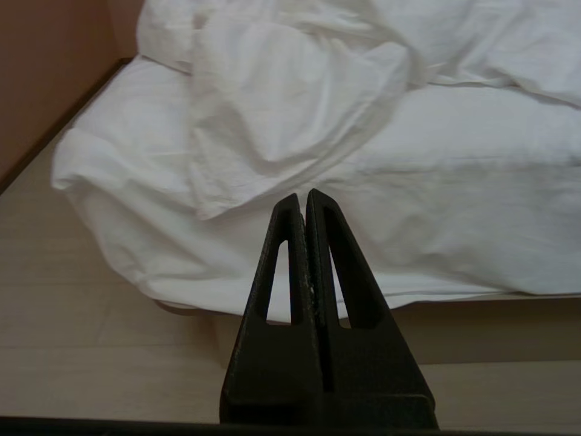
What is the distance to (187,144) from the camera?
49.9 cm

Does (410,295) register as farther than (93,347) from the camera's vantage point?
No

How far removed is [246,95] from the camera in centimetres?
45.0

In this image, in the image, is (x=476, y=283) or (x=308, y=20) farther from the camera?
(x=476, y=283)

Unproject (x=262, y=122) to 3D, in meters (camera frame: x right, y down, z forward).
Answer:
(-0.032, -0.111, 0.458)

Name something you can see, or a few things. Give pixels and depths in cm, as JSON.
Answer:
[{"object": "floor", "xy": [32, 339], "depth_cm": 88.0}, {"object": "sheet", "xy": [486, 182], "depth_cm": 50.5}]

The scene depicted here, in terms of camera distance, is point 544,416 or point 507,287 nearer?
point 507,287

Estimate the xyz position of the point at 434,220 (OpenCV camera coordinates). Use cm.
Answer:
(18.8, 0.4, 52.7)

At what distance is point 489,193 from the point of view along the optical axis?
512 millimetres

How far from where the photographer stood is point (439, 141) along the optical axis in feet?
1.623

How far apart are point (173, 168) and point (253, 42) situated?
0.183m

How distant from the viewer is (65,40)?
181.4cm

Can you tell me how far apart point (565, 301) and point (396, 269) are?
349 millimetres

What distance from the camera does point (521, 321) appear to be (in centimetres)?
74.2

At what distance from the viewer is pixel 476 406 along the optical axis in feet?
2.530

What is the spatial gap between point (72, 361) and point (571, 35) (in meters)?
1.067

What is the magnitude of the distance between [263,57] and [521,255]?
43.4 centimetres

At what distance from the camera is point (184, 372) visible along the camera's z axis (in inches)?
32.47
